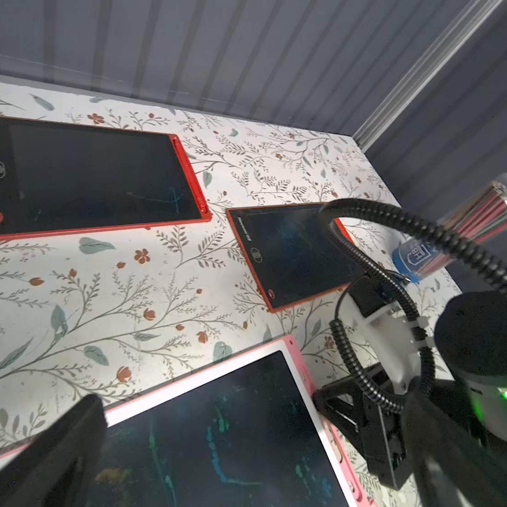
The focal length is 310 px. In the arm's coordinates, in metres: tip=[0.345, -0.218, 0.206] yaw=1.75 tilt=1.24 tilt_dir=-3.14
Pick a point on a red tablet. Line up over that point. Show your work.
Red tablet: at (66, 178)
Spot straight below the gripper: (133, 475)
Offset right in the image: about -0.129 m
Offset up in the image: about 0.231 m
Image right, in the arm's axes = (cos(yaw), sin(yaw)) = (cos(1.75), sin(1.75)) = (-0.178, 0.984)
Image up, in the arm's axes = (-sin(yaw), cos(yaw)) = (-0.984, -0.178)
Move = offset right * image right + offset up * image up = -0.129 * (-0.178, 0.984) + 0.231 * (-0.984, -0.178) = (-0.204, -0.168) m
New position = tip + move = (0.345, -0.218) + (-0.204, -0.168) = (0.141, -0.386) m
Length of the move = sqrt((-0.204)^2 + (-0.168)^2) = 0.264 m
Lined up before moving (within 0.02 m)? 0.264 >= 0.02, so no
